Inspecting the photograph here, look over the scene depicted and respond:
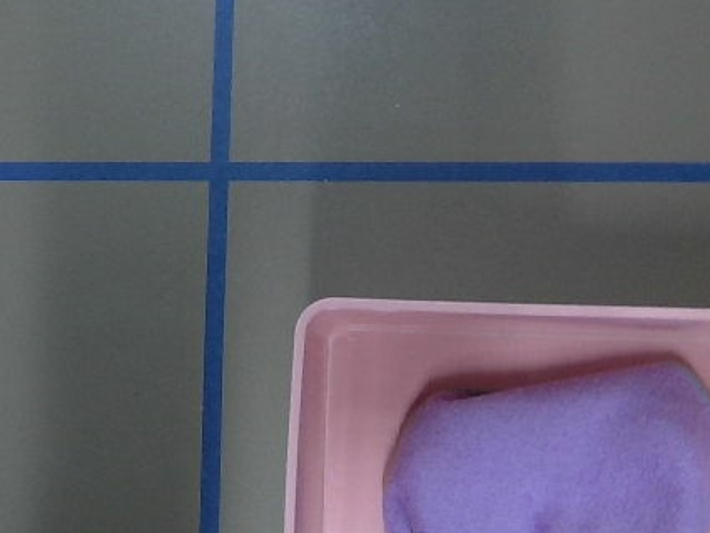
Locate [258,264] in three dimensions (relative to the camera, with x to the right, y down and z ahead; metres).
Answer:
(-0.051, -0.001, 0.401)

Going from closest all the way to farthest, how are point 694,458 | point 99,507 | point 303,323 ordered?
point 303,323 < point 694,458 < point 99,507

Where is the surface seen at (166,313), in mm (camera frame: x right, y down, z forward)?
(-99, 25, 398)

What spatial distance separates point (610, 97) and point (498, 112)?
0.187 ft

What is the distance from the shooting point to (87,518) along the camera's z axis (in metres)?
0.389

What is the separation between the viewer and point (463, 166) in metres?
0.406

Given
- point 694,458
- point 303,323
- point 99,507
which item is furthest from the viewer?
point 99,507

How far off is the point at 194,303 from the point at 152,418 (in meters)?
0.064

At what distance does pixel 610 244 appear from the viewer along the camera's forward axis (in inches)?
15.88

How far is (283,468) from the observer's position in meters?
0.393

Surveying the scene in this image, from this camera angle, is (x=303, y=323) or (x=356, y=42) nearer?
(x=303, y=323)

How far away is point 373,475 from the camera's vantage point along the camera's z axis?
1.272ft

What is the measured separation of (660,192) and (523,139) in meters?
0.074

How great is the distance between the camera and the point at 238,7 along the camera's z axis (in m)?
0.412

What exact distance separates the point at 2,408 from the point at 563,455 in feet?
0.933

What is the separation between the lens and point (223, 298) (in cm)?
39.9

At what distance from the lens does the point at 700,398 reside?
377 millimetres

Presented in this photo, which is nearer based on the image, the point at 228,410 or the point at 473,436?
the point at 473,436

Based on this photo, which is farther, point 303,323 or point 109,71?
point 109,71

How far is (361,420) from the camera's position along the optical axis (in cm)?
38.9

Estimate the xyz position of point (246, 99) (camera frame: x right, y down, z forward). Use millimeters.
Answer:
(-58, -89, 408)

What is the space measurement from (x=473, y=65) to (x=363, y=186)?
0.085 m

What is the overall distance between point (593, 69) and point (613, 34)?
0.021 meters
